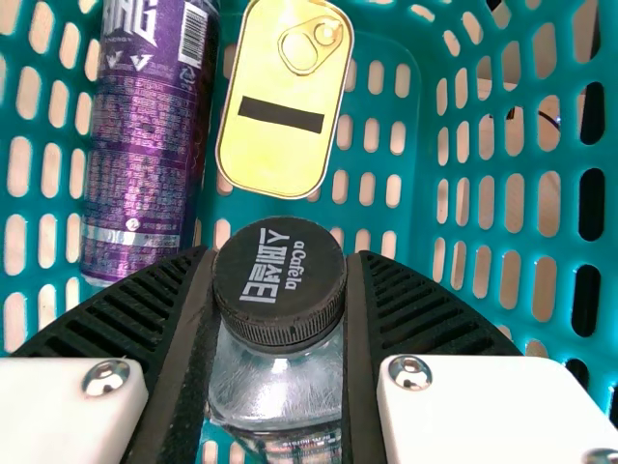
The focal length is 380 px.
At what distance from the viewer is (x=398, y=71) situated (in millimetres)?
236

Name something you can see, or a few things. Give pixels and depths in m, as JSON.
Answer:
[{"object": "coffee bottle", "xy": [275, 381], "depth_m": 0.107}, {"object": "purple can", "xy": [148, 146], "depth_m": 0.167}, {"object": "yellow tin", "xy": [285, 96], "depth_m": 0.178}]

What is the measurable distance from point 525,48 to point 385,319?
14.0cm

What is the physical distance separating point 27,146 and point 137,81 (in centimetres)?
5.1

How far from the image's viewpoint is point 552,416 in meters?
0.058

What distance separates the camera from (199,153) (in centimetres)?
18.5

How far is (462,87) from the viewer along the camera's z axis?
201 mm

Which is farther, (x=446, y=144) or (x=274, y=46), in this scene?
(x=446, y=144)

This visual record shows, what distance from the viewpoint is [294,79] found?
0.586 ft

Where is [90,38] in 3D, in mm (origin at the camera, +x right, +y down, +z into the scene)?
(-101, -86, 172)

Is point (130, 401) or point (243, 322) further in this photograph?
point (243, 322)

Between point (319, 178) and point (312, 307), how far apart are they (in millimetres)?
96

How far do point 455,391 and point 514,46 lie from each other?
17.1 centimetres

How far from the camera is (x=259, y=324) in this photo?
0.319 feet

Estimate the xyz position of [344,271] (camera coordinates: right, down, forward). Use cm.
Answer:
(1.0, 1.3, 10.8)

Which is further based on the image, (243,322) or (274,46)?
(274,46)

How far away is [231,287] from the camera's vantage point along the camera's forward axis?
0.344 ft

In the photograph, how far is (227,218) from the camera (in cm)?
22.7
